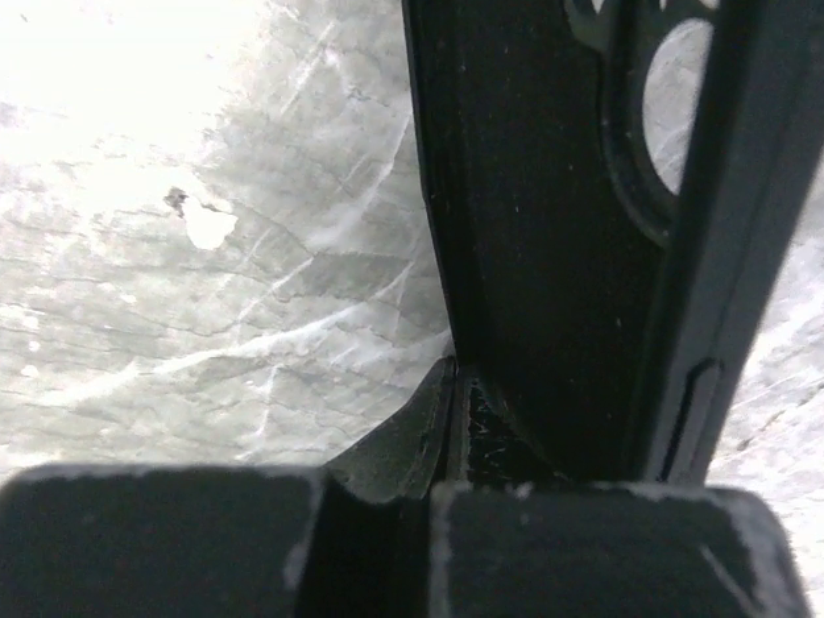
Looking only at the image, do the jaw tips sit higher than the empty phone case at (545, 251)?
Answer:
No.
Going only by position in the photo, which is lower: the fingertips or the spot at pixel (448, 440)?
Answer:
The spot at pixel (448, 440).
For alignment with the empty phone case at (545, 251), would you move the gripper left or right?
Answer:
Right.
